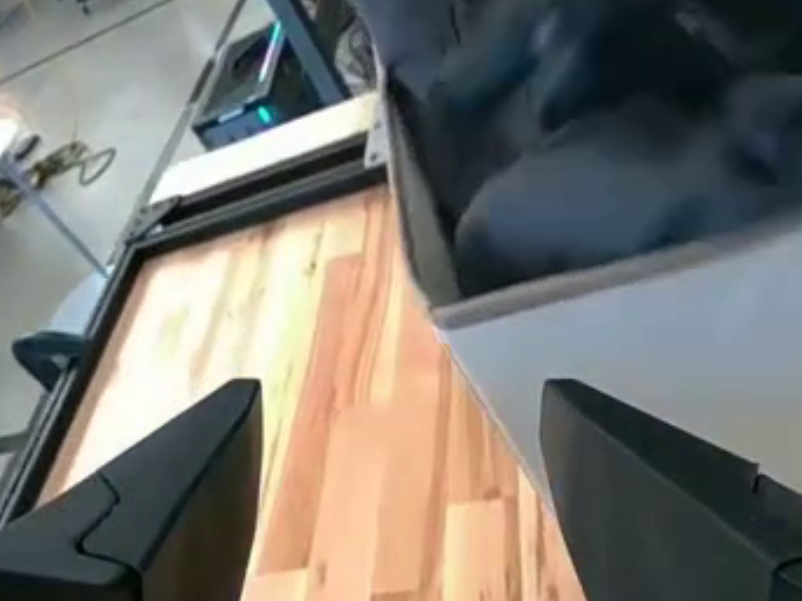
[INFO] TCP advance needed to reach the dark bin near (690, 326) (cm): 12.2
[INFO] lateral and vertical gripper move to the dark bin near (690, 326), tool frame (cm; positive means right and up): (9.8, -3.7)
